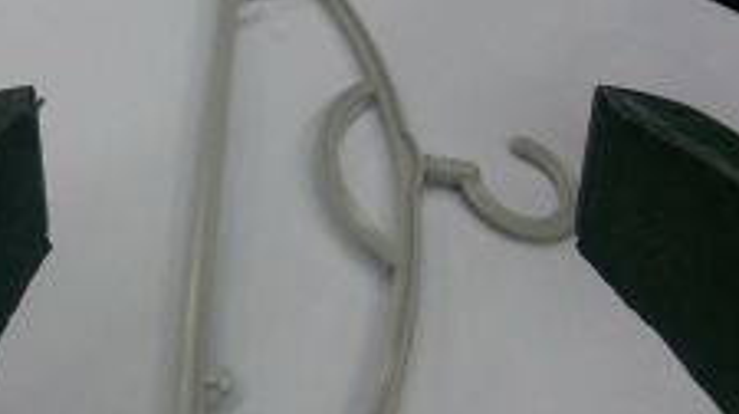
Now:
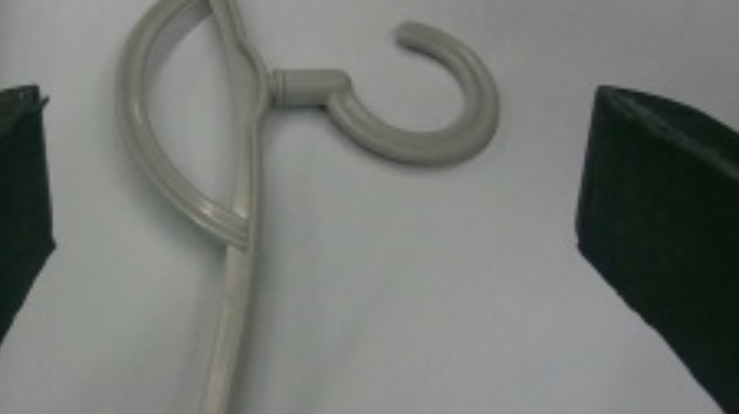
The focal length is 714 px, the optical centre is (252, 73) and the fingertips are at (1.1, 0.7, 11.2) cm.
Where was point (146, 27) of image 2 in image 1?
[337, 106]
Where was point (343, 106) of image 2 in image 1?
[473, 189]
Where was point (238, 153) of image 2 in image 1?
[400, 207]
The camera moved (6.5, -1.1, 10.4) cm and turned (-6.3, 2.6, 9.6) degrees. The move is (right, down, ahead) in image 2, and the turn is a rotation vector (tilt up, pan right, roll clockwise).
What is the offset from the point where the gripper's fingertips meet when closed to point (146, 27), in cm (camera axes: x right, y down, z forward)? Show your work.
In image 1: (337, 106)
Lens distortion: small
With the camera's turn undone = (337, 106) rotated by (6.3, -2.6, -9.6) degrees = (302, 16)
Shift in x = 302 - 146 = 156 px
Pixels from centre = 302 - 252 = 50 px
Depth = (focal length * move right - pixels from centre * move ahead) / shift = (714 * 6.5 - 50 * 10.4) / 156 = (4641 - 520) / 156 = 4121 / 156 = 26.4 cm
Right of the camera = (x - centre x) * depth / focal length = (146 - 252) * 26.4 / 714 = -3.9 cm
Down from the camera = (y - centre y) * depth / focal length = (27 - 73) * 26.4 / 714 = -1.7 cm
Offset = (right, down, depth) - fingertips = (-3.9, -1.7, 26.4) - (1.1, 0.7, 11.2) = (-5.0, -2.4, 15.2) cm
Would closing now pinch that exact spot? no
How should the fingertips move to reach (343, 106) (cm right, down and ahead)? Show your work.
In image 1: (473, 189)
Lens distortion: small
With the camera's turn undone = (473, 189) rotated by (6.3, -2.6, -9.6) degrees = (446, 74)
Shift in x = 446 - 343 = 103 px
Pixels from centre = 446 - 252 = 194 px
Depth = (focal length * move right - pixels from centre * move ahead) / shift = (714 * 6.5 - 194 * 10.4) / 103 = (4641 - 2017.6) / 103 = 2623.4 / 103 = 25.5 cm
Right of the camera = (x - centre x) * depth / focal length = (343 - 252) * 25.5 / 714 = 3.2 cm
Down from the camera = (y - centre y) * depth / focal length = (106 - 73) * 25.5 / 714 = 1.2 cm
Offset = (right, down, depth) - fingertips = (3.2, 1.2, 25.5) - (1.1, 0.7, 11.2) = (2.1, 0.5, 14.3) cm
Would closing now pinch that exact spot? no
